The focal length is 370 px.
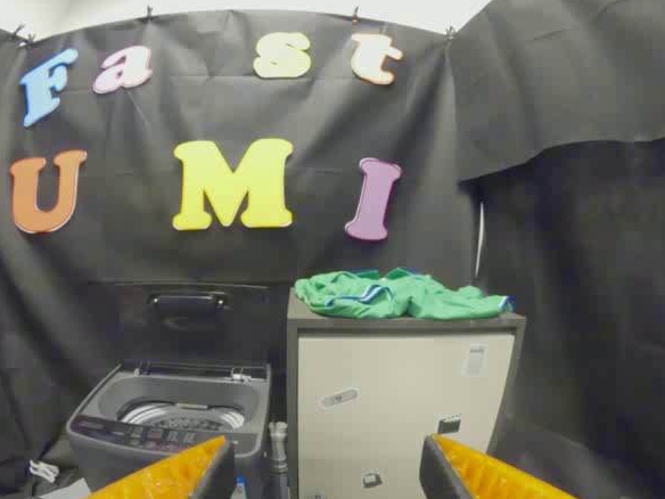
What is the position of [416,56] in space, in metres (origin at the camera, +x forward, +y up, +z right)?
(1.158, 0.815, 0.291)

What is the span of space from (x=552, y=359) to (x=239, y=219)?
99.9 cm

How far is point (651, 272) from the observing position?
0.516 m

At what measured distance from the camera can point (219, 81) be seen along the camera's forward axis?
1.080 meters

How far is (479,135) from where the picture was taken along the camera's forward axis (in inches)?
38.69

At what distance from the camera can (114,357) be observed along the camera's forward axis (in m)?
1.054

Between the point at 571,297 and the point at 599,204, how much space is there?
0.273 m

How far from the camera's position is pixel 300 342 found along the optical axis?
0.514 meters

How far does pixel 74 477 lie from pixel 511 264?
191.5 centimetres

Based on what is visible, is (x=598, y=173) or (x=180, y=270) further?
(x=180, y=270)

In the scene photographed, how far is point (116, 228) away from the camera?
104.5 cm

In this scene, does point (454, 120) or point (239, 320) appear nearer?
point (239, 320)

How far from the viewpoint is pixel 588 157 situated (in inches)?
25.51

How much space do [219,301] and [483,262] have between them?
2.599ft

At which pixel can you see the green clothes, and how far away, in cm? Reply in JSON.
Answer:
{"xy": [400, 294], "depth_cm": 57.1}

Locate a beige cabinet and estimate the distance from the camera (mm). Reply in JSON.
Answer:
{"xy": [394, 420], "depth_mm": 542}

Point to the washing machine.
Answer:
[175,431]

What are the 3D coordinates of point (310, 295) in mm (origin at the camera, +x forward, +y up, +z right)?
(638, -90, -38)

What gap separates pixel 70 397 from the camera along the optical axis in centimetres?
101.7

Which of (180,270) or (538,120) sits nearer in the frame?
(538,120)
